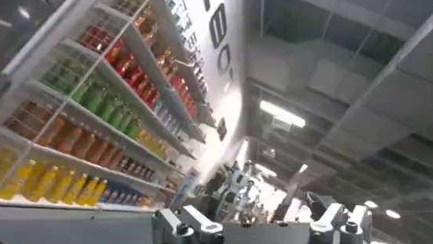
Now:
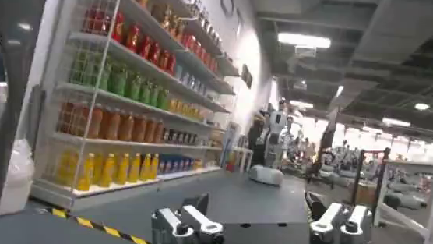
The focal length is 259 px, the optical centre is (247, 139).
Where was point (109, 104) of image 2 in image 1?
[75, 116]
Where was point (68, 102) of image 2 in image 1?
[32, 101]
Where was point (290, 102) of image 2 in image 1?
[256, 165]
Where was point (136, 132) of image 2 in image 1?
[93, 152]
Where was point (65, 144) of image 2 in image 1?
[6, 142]
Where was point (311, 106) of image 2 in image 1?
[274, 175]
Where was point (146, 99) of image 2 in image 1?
[115, 122]
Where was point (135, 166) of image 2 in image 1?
[76, 186]
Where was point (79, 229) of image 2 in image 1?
out of view
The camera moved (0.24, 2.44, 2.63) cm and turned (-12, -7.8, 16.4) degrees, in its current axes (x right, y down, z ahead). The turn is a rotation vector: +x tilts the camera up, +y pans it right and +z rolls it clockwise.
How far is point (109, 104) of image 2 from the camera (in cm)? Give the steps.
In image 1: (75, 116)
Lens distortion: small
With the camera's turn undone = (75, 116) rotated by (12, 7.8, -16.4) degrees = (112, 107)
Disparity in x = 112 - 109 = 3 px, too small to triangulate
Estimated depth ≈ 192.2 cm
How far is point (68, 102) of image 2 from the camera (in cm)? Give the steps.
In image 1: (32, 101)
Lens distortion: small
With the camera's turn undone = (32, 101) rotated by (12, 7.8, -16.4) degrees = (72, 105)
Disparity in x = 72 - 68 = 4 px, too small to triangulate
Estimated depth ≈ 171.2 cm
